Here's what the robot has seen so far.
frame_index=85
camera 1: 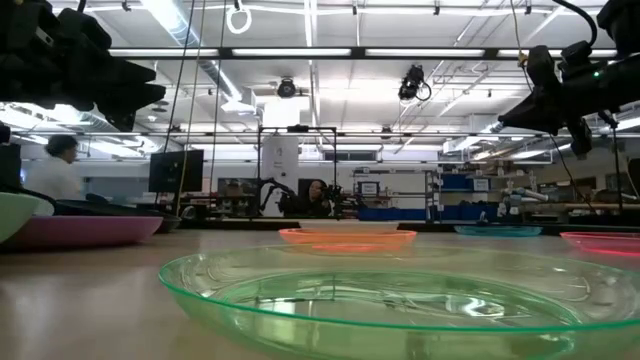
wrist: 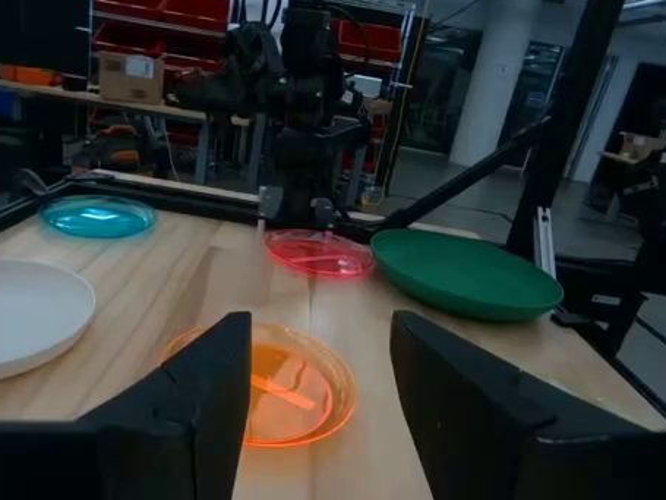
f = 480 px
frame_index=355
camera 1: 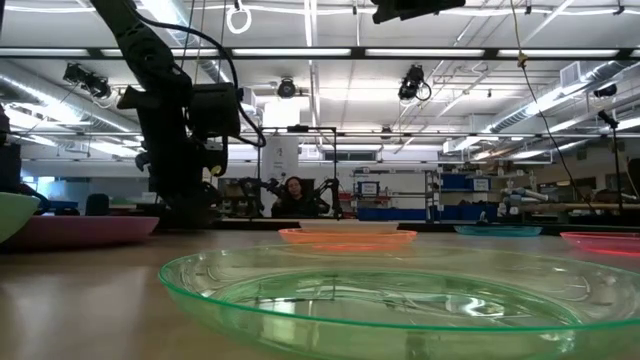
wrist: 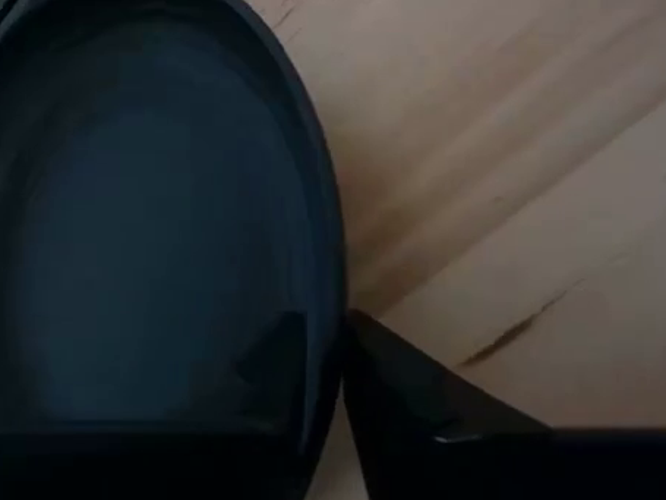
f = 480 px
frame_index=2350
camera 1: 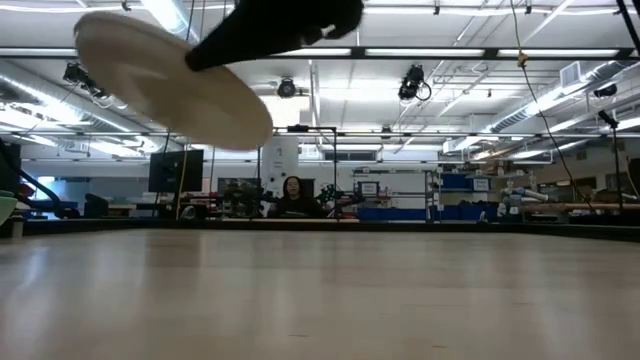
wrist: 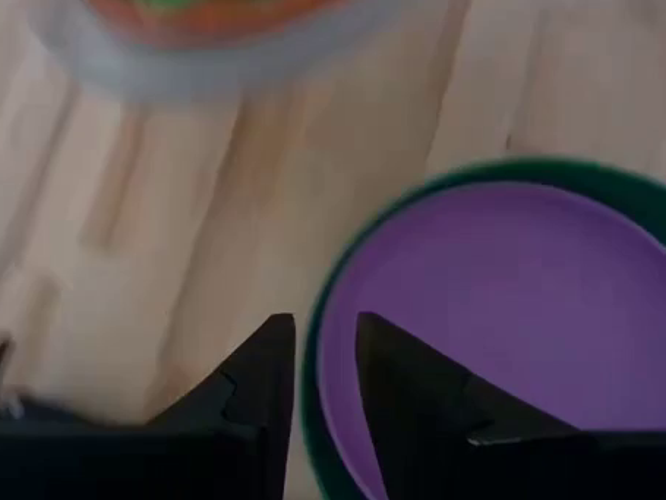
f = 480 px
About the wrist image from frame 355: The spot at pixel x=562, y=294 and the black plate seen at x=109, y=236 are fourteen centimetres apart.
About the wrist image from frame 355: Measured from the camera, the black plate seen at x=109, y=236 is fifteen centimetres away.
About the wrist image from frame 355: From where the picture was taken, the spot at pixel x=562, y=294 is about eleven centimetres away.
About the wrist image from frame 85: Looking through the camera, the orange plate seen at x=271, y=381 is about thirty-nine centimetres away.
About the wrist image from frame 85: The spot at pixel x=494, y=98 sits five hundred twelve centimetres from the camera.
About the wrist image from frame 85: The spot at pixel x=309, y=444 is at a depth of thirty-three centimetres.
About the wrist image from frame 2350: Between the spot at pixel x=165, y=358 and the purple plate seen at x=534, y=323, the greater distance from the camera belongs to the spot at pixel x=165, y=358.
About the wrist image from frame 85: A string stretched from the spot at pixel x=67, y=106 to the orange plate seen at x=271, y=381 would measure three hundred twenty centimetres.
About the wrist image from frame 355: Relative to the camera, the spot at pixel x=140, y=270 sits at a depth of fifteen centimetres.
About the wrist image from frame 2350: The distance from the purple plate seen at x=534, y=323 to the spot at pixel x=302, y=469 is seventeen centimetres.
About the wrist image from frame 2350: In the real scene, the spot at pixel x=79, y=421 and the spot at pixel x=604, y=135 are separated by forty-one centimetres, point to point.
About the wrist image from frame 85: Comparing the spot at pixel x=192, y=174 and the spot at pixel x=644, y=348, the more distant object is the spot at pixel x=192, y=174.
